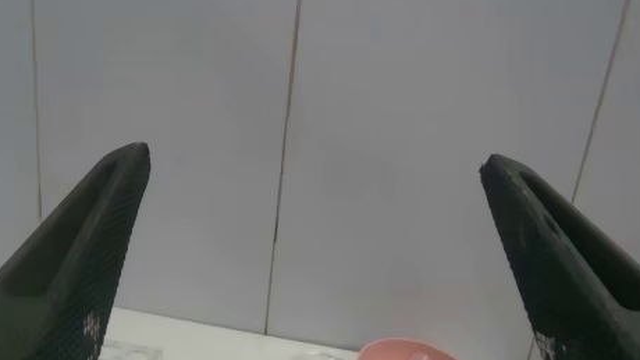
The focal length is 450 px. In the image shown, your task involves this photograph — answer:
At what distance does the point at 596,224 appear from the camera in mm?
647

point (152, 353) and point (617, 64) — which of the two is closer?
point (152, 353)

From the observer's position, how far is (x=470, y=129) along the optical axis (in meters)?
0.629

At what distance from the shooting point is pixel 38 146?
0.675 meters

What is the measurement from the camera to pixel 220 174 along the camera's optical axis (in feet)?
2.182

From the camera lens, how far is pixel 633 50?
1.954 ft

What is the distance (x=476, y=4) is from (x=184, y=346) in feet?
2.064

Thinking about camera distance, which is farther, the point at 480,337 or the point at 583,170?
the point at 480,337

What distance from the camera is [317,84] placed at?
62.3 cm

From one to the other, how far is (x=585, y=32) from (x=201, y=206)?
566 millimetres

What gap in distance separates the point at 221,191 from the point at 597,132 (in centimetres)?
51.7

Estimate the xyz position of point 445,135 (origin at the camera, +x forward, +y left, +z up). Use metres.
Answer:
(0.632, -0.169, 0.060)

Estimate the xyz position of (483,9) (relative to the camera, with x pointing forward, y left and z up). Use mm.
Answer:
(591, -205, 216)

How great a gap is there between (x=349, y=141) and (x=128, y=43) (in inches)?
13.60

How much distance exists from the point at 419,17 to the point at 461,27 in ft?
0.178

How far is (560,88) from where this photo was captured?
2.003 feet

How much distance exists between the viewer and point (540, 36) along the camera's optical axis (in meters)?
0.597

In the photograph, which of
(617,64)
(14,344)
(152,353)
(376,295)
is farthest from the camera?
(376,295)

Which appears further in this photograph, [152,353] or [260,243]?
[260,243]

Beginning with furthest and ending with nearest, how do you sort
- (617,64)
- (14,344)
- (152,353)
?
(617,64), (152,353), (14,344)

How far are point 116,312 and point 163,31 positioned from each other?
0.462 m

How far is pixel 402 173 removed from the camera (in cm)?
64.7

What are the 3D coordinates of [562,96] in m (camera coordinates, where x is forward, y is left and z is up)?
(0.613, -0.312, 0.108)
